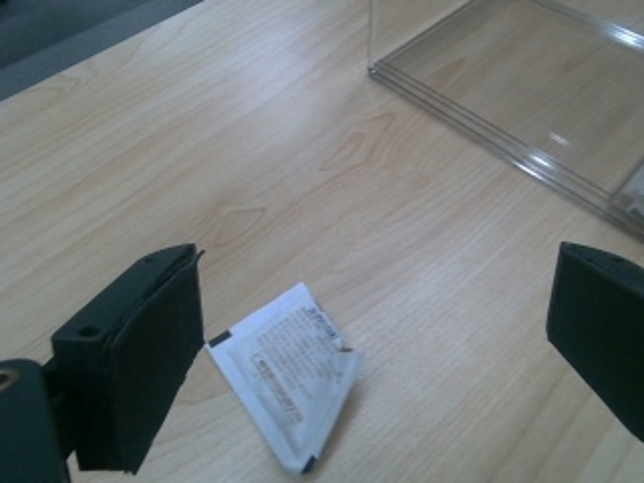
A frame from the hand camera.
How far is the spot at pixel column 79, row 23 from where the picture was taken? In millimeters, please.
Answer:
1390 mm
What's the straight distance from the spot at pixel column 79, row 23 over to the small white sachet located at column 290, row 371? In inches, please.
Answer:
63.6 in
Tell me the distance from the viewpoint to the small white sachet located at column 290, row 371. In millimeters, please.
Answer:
173 mm
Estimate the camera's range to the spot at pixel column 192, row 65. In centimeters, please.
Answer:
29.1 cm
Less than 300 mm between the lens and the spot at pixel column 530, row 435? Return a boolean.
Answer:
True
